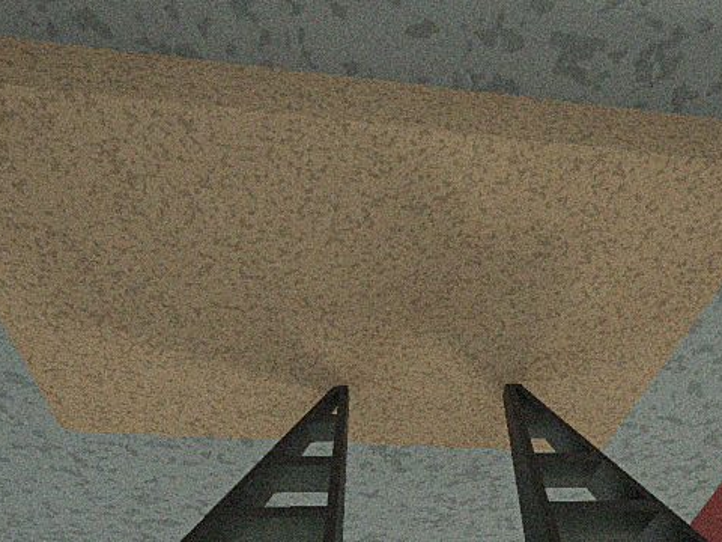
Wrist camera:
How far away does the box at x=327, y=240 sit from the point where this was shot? ~10.1 cm.
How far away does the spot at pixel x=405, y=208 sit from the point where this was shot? ~9.5 cm.
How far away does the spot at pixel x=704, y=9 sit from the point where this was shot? ~9.0 cm.
